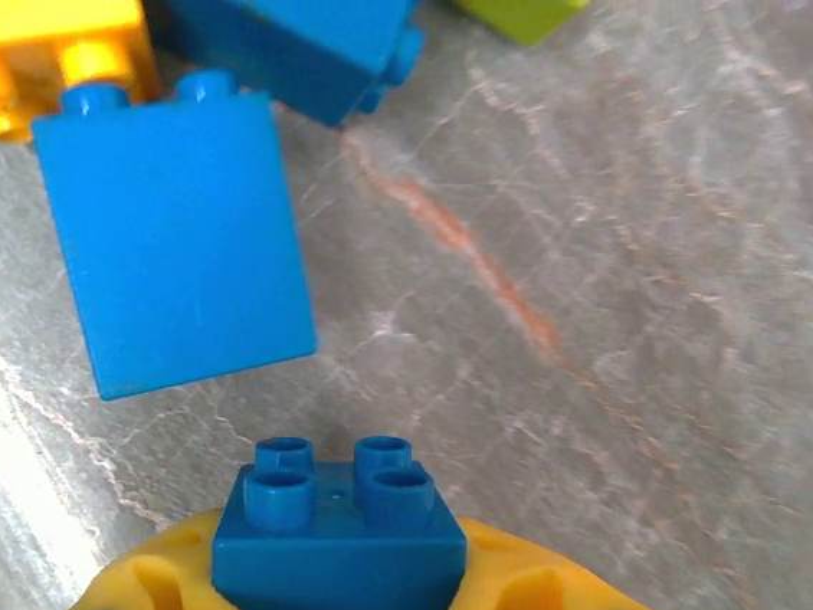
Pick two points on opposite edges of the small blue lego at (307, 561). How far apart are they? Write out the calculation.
Actual size ≈ 3.1 cm
Edges: (211, 563), (465, 559)
Apparent size = √((465 − 211)² + (563 − 559)²) = 254 px
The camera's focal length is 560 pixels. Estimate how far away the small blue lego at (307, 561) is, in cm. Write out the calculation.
Distance = focal length × actual size ÷ apparent size = 560 × 3.1 ÷ 254 = 6.8 cm
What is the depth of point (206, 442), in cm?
11.2
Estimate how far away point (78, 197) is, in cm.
7.4
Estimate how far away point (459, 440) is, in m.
0.127
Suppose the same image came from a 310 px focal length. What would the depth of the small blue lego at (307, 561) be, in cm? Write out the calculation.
Distance = focal length × actual size ÷ apparent size = 310 × 3.1 ÷ 254 = 3.8 cm
